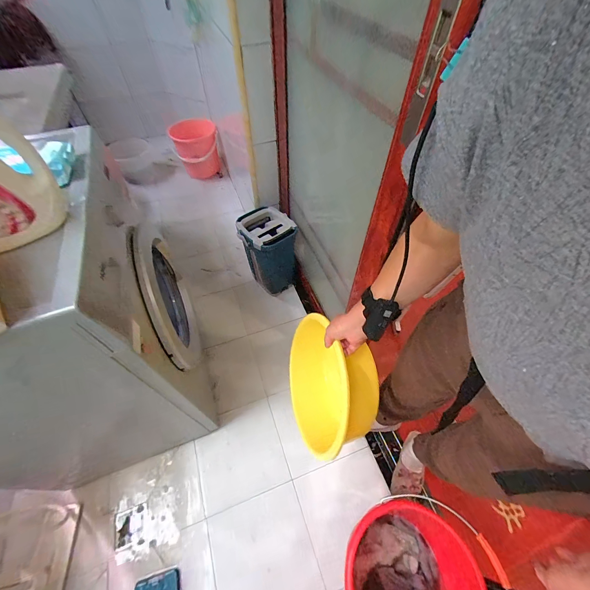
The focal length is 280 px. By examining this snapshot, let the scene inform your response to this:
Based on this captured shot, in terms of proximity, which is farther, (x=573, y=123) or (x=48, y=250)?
(x=48, y=250)

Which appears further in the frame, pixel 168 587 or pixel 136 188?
pixel 136 188

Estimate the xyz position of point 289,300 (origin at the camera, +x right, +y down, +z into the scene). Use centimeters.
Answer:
(-3.0, 3.3, 155.4)

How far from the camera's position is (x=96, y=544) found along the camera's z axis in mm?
891

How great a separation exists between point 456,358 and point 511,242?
1.180ft

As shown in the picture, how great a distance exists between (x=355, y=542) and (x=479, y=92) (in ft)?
2.948

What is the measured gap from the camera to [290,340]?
1256 mm

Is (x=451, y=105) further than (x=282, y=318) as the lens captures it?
No

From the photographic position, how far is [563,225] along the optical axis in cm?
15.9

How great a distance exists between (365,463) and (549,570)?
2.242 ft

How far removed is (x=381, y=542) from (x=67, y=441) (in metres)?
0.937

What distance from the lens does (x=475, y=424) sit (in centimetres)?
55.1

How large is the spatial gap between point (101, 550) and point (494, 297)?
1292 millimetres

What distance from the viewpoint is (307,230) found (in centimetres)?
120.8

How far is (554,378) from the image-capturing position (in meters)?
0.183

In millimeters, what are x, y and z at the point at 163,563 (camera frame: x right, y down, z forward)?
(-407, 827, 867)

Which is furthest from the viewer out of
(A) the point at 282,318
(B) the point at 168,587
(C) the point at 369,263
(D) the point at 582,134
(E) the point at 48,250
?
(A) the point at 282,318

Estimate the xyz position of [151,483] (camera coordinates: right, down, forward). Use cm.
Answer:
(-50.3, 66.0, 98.3)

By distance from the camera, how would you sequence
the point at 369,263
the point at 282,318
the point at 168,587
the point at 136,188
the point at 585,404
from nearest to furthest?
the point at 585,404 < the point at 369,263 < the point at 168,587 < the point at 282,318 < the point at 136,188

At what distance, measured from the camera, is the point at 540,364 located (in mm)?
190

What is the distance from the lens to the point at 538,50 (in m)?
0.140

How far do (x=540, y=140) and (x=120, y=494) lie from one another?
1.345m

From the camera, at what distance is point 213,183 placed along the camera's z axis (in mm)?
2044
